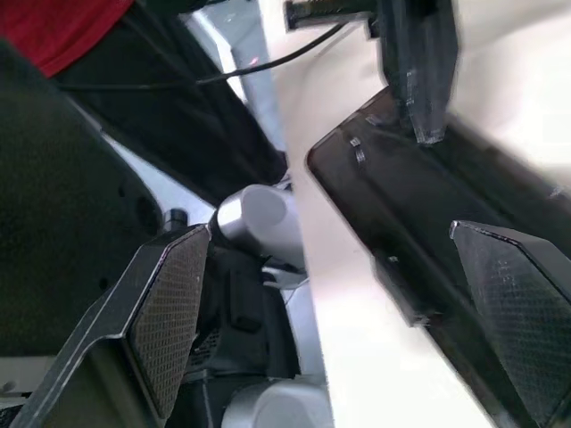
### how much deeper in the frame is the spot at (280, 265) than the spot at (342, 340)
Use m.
0.265

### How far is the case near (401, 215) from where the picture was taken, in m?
0.192

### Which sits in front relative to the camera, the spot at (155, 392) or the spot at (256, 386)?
spot at (155, 392)

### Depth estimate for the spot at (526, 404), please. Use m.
0.071

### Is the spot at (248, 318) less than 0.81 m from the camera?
yep

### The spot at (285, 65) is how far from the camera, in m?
0.327

